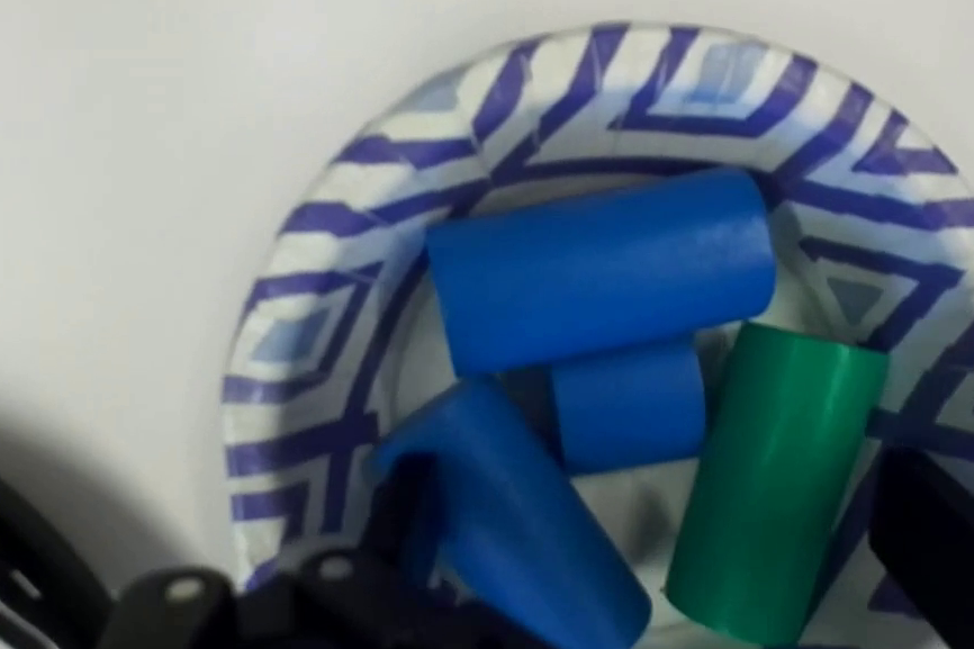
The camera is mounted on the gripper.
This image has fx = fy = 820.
How far into the scene is the blue patterned dish, counting from the camera (inches)? Answer in JSON.
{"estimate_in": 5.6}

How wide is the green cylinder from the gripper's point of view (inches)? Answer in JSON.
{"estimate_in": 1.1}

What is the maximum extent of the green cylinder (inches)? Answer in JSON.
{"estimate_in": 2.4}

Could you estimate how far the green cylinder is from the camera (inches)? Answer in JSON.
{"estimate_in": 6.3}

